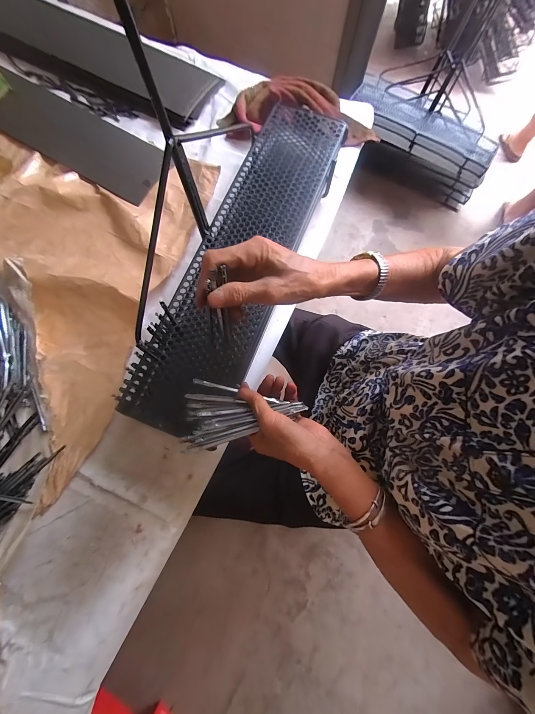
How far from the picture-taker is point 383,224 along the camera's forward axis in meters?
1.330

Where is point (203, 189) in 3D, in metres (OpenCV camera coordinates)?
(-0.132, -0.345, 0.555)

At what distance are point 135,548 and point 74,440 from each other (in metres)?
0.195

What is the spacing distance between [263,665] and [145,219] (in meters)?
1.325

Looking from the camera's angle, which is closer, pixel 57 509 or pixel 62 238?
pixel 57 509

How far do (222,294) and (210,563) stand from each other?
0.981 m

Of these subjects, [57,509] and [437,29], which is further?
[437,29]

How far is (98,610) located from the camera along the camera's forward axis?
379mm

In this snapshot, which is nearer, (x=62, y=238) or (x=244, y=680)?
(x=62, y=238)

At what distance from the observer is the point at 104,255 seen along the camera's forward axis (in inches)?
20.58

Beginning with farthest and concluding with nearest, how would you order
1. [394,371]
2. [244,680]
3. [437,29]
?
[437,29] > [244,680] > [394,371]

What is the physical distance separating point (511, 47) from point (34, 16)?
93.68 inches

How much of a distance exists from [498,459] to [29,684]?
1.967 feet

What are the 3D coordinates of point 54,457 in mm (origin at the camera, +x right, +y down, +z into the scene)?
(-339, 159, 428)

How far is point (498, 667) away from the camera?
20.4 centimetres

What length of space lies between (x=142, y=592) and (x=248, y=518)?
7.68 inches

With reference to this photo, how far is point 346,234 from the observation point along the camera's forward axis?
1284 millimetres

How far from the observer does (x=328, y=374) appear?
1.771ft

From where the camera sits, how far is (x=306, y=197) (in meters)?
0.464

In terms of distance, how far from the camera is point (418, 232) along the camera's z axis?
133.6cm

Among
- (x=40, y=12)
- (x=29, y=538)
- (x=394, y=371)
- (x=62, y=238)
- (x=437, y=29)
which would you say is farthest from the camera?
(x=437, y=29)

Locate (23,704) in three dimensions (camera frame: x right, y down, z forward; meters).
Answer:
(-0.306, 0.435, 0.338)

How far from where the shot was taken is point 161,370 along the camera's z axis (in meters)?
0.382
